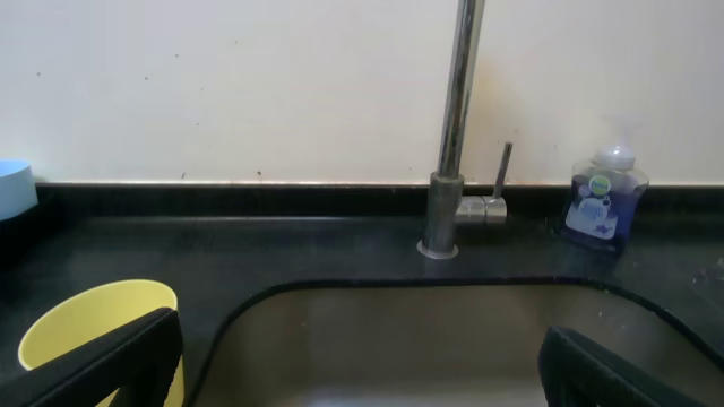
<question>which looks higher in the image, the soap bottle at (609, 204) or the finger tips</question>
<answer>the soap bottle at (609, 204)</answer>
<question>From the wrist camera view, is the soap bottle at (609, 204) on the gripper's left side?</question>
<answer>nope</answer>
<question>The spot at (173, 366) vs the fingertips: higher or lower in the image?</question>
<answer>lower</answer>
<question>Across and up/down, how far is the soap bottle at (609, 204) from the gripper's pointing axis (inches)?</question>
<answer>right by 11 in, down by 5 in</answer>
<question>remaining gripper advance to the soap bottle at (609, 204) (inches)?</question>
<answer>12 in</answer>
